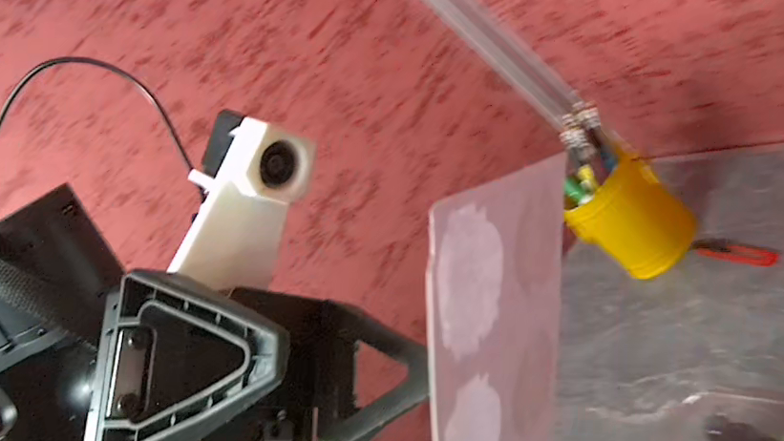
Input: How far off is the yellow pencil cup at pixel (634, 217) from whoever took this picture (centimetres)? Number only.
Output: 66.6
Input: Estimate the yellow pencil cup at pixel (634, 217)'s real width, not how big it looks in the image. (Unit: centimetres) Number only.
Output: 11.7
